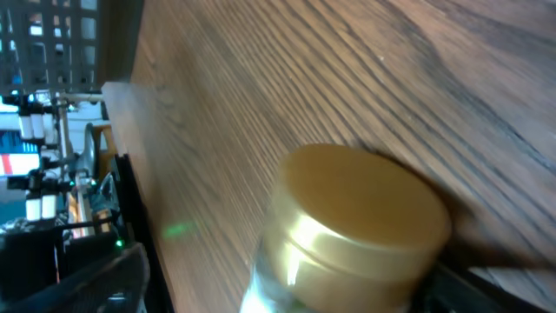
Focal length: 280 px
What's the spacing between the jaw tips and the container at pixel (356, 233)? About 3.5 centimeters.
